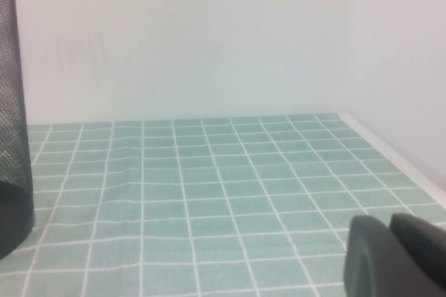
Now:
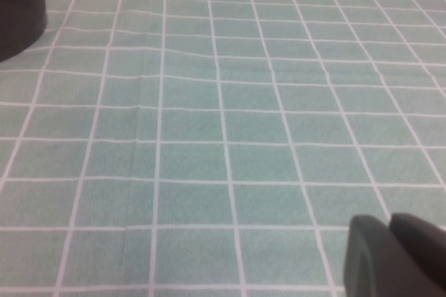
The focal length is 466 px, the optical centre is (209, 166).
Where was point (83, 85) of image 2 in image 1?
[67, 281]
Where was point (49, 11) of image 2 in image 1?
[37, 208]
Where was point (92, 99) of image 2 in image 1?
[75, 296]
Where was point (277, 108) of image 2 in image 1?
[251, 286]
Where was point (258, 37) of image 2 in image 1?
[228, 214]
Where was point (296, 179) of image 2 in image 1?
out of view
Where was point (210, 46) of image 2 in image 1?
[185, 228]
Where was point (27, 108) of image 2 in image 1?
out of view
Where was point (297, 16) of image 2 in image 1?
[262, 191]
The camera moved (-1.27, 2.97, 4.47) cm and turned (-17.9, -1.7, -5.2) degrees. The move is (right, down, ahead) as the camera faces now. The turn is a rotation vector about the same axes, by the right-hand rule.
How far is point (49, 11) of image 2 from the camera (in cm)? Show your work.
In image 1: (37, 208)
Lens distortion: small
Corrected for the turn = (37, 208) rotated by (17.9, 1.7, 5.2) degrees = (52, 45)
Disparity in y = 45 - 11 = 34 px
Pixels from centre = 45 - 166 = -121 px
Depth = (focal length · move down - pixels from centre · move ahead) / disparity = (466 · 2.97 - (-121) · 4.47) / 34 = (1384.02 - (-540.87)) / 34 = 1924.89 / 34 = 56.6 cm
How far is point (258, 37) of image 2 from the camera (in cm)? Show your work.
In image 1: (228, 214)
Lens distortion: small
Corrected for the turn = (228, 214) rotated by (17.9, 1.7, 5.2) degrees = (245, 69)
Disparity in y = 69 - 37 = 32 px
Pixels from centre = 69 - 166 = -97 px
Depth = (focal length · move down - pixels from centre · move ahead) / disparity = (466 · 2.97 - (-97) · 4.47) / 32 = (1384.02 - (-433.59)) / 32 = 1817.61 / 32 = 56.8 cm
